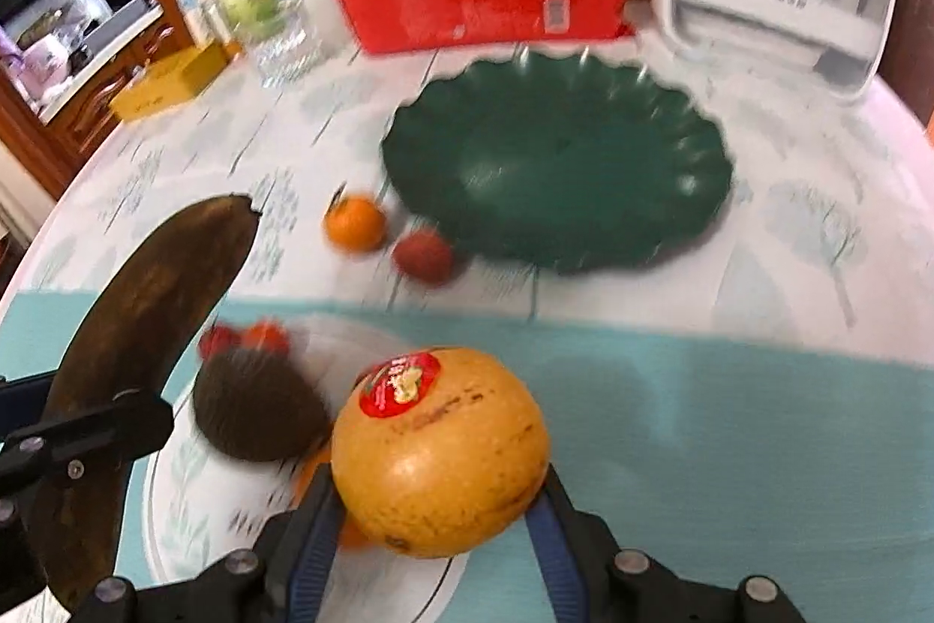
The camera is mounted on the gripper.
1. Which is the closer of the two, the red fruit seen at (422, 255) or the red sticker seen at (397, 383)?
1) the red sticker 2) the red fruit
1
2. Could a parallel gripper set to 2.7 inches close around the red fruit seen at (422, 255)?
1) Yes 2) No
1
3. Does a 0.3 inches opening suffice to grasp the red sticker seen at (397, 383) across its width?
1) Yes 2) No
2
